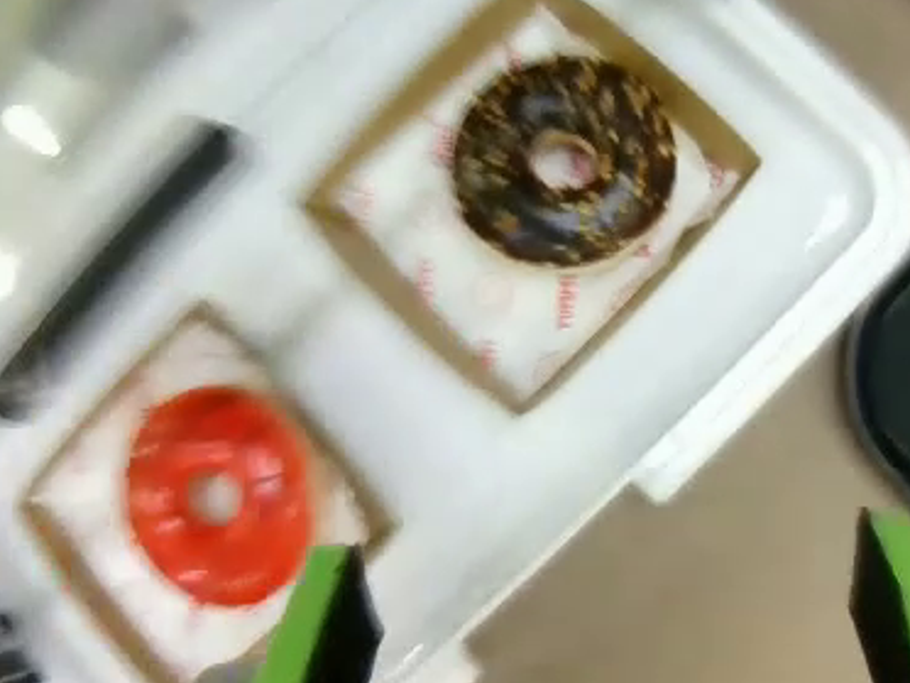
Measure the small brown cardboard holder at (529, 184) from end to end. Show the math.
True size ~ 14.8 cm
Endpoints: (402, 319), (651, 56)
Apparent size = sqrt((651 - 402)**2 + (319 - 56)**2) = 362 px
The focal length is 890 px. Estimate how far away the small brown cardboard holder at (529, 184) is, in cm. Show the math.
Depth = focal length * true size / apparent size = 890 * 14.8 / 362 = 36.4 cm
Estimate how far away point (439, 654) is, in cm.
33.9
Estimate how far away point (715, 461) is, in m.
0.36
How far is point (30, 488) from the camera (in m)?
0.36
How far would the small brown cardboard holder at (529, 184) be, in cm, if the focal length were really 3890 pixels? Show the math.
Depth = focal length * true size / apparent size = 3890 * 14.8 / 362 = 159.0 cm
